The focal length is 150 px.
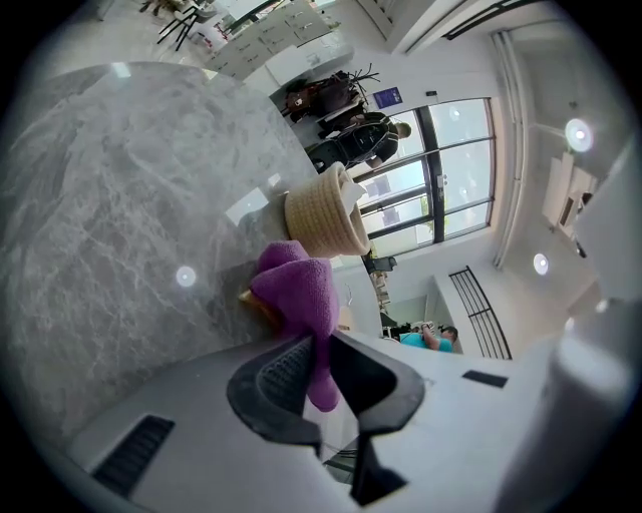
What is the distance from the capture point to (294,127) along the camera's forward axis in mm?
2139

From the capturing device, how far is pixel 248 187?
0.17 metres

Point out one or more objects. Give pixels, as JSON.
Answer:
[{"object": "woven basket", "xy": [324, 216]}, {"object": "cloth", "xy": [296, 290]}]

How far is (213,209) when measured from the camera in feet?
0.38

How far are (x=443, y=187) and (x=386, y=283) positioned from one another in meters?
3.31

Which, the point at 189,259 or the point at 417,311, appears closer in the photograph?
the point at 189,259

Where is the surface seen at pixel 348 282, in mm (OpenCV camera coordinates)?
(86, 74, 442)

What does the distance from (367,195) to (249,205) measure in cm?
371.4

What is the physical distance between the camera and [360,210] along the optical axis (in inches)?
141.93

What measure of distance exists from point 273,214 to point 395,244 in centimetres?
465.9

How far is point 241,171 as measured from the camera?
159 millimetres

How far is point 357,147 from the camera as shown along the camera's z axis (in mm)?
1186

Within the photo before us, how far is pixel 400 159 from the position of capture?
2.68 meters

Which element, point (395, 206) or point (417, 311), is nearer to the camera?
point (395, 206)

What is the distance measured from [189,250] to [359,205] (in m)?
3.85

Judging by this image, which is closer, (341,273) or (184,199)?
(184,199)

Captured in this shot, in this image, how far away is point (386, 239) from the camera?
162.74 inches

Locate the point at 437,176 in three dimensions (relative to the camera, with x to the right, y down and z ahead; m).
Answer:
(2.694, -1.836, 2.702)
